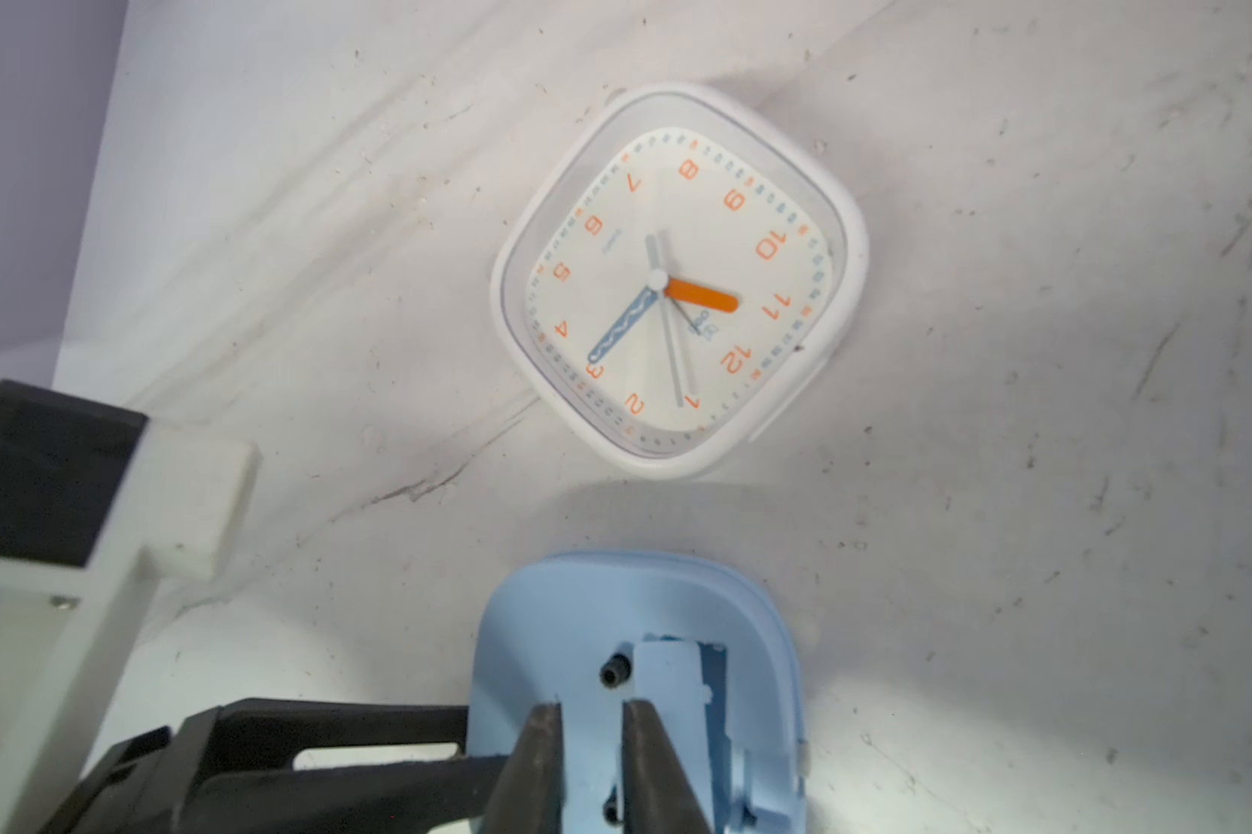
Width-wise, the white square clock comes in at 9.1 centimetres.
